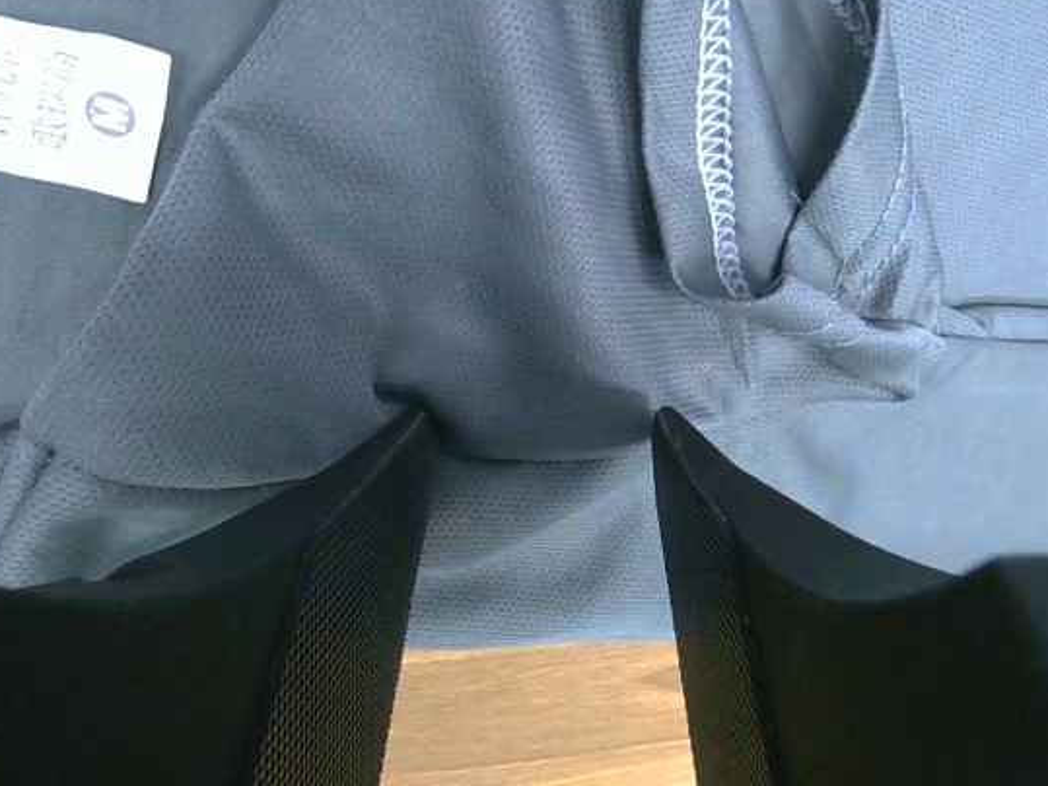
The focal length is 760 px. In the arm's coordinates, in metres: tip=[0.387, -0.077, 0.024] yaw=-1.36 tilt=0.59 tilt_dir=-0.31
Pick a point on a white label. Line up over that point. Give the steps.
White label: pixel (43, 104)
Where the gripper would land: (533, 419)
Gap right in the picture ≈ -0.073 m
Gap up in the picture ≈ 0.063 m
Picture right, in the arm's axes = (cos(yaw), sin(yaw)) = (cos(-1.36), sin(-1.36)) = (0.209, -0.978)
Picture up, in the arm's axes = (-sin(yaw), cos(yaw)) = (0.978, 0.209)
Move = gap right × picture right + gap up × picture up = -0.073 × (0.209, -0.978) + 0.063 × (0.978, 0.209) = (0.046, 0.085) m
New position = tip + move = (0.387, -0.077) + (0.046, 0.085) = (0.433, 0.008) m
Length of the move = √(0.046² + 0.085²) = 0.097 m
Already lined up (within 0.02 m)? 0.097 ≥ 0.02, so no
